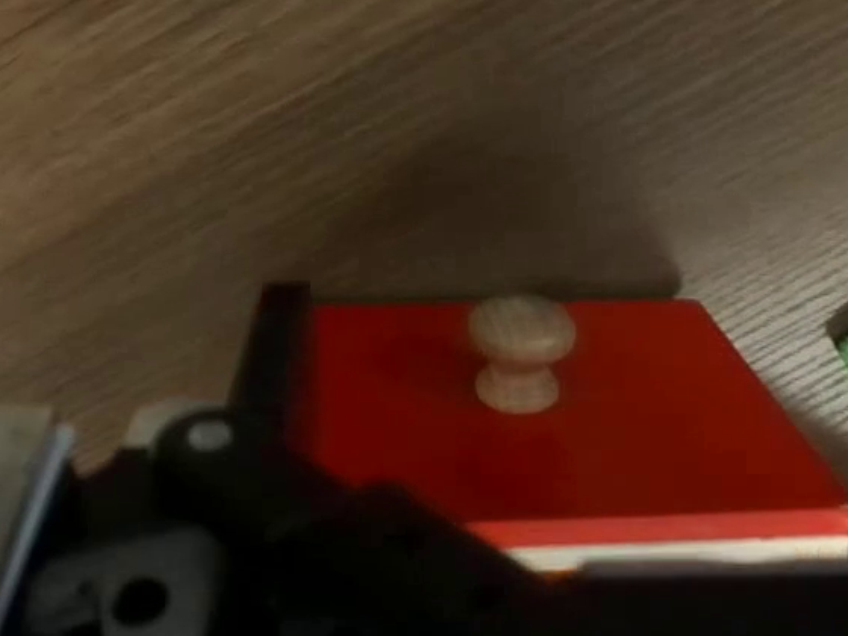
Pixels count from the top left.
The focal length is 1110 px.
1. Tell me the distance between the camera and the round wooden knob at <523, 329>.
Around 23.3 cm.
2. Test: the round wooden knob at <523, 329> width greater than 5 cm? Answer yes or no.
No.
